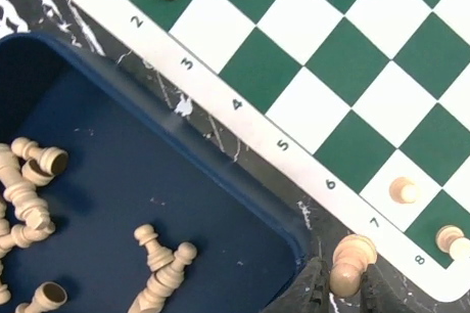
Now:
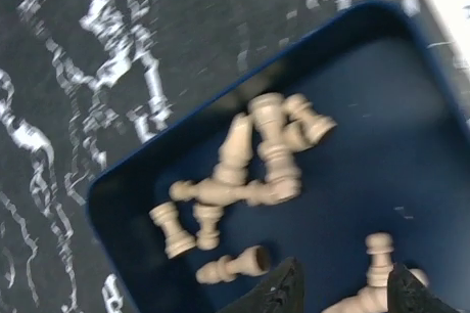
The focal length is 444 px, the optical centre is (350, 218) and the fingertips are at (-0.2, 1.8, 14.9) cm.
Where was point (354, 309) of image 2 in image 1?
[146, 297]
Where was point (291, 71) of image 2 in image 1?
out of view
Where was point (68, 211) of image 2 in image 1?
out of view
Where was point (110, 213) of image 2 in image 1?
out of view
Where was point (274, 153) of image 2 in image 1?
[14, 193]
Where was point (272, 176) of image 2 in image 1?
[20, 213]
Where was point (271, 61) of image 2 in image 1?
out of view
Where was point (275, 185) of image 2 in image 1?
[26, 219]
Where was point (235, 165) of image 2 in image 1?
out of view
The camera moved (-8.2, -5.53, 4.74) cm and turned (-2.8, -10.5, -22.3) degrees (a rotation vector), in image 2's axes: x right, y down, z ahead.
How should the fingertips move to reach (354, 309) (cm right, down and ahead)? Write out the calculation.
In image 1: (146, 297)
Lens distortion: small
Corrected for the turn = (146, 297) rotated by (2.8, 10.5, 22.3) degrees = (227, 208)
Parallax in x = 227 - 354 = -127 px
Pixels from centre = 227 - 350 = -123 px
Depth = (focal length × move right - pixels from centre × move ahead) / parallax = (444 × (-8.2) - (-123) × 4.74) / (-127) = (-3640.8 - (-583.02)) / (-127) = -3057.78 / (-127) = 24.1 cm
Right of the camera = (x - centre x) × depth / focal length = (354 - 350) × 24.1 / 444 = 0.2 cm
Down from the camera = (y - centre y) × depth / focal length = (309 - 218) × 24.1 / 444 = 4.9 cm
Offset = (right, down, depth) - fingertips = (0.2, 4.9, 24.1) - (-0.2, 1.8, 14.9) = (0.4, 3.1, 9.2) cm
Would the fingertips close on that exact spot? no
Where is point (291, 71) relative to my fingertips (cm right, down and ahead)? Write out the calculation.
In image 1: out of view, so can't triangulate
Estimated depth ≈ 21.3 cm
Right of the camera = (x - centre x) × depth / focal length = (291 - 350) × 21.3 / 444 = -2.8 cm
Down from the camera = (y - centre y) × depth / focal length = (71 - 218) × 21.3 / 444 = -7.1 cm
Offset = (right, down, depth) - fingertips = (-2.8, -7.1, 21.3) - (-0.2, 1.8, 14.9) = (-2.6, -8.9, 6.4) cm
Would the fingertips close on that exact spot? no
